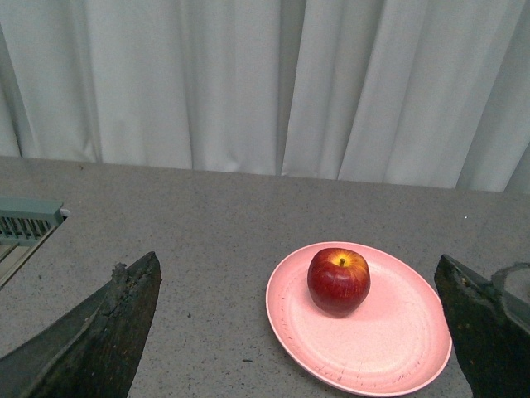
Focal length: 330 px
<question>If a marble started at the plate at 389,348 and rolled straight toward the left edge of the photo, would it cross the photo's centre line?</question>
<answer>yes</answer>
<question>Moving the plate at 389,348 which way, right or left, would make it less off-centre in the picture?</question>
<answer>left</answer>
